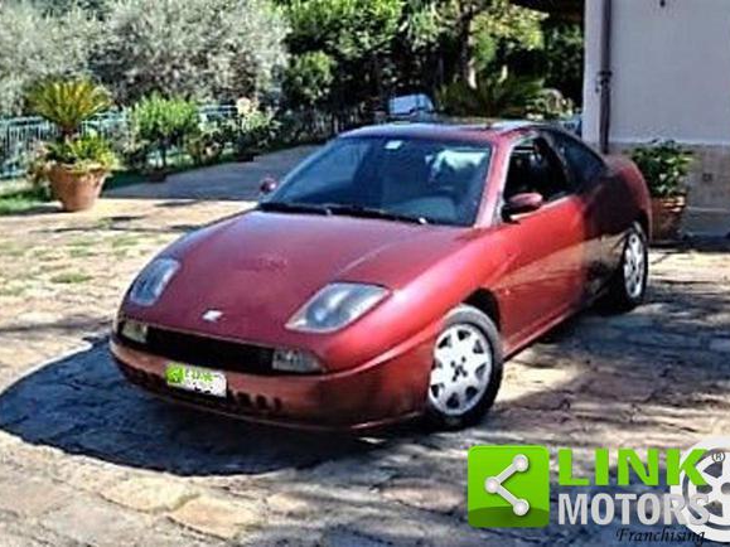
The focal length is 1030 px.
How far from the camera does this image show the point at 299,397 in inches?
162

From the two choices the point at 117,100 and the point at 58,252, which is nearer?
the point at 58,252

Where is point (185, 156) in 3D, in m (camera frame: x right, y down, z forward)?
(-3.10, -2.02, 17.90)

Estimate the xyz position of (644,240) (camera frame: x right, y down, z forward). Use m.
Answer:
(1.91, -0.23, 7.00)

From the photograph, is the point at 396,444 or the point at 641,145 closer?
the point at 396,444

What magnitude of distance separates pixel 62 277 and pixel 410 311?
468 centimetres

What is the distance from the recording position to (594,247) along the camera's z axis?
19.8ft

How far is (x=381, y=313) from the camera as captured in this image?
4.22m

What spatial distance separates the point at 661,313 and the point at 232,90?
16.4 m

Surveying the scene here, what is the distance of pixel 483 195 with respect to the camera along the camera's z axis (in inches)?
203

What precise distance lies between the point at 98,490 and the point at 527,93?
773 centimetres

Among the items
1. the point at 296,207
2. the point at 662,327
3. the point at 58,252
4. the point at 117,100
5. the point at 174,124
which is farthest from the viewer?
the point at 117,100

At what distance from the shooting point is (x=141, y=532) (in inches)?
147

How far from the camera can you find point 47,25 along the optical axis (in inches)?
856

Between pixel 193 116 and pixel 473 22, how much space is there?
8783 millimetres

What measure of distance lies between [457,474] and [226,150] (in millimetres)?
15379

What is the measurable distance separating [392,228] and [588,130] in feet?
20.8

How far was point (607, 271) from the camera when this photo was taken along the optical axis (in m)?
6.34

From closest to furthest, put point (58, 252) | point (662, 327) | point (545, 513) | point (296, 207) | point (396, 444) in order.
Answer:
point (545, 513) → point (396, 444) → point (296, 207) → point (662, 327) → point (58, 252)

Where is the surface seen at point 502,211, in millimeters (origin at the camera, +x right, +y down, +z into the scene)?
(688, -312, 5147)

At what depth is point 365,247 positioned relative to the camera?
183 inches

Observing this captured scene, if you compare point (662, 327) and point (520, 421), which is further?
point (662, 327)

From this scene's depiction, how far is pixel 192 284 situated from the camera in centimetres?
461
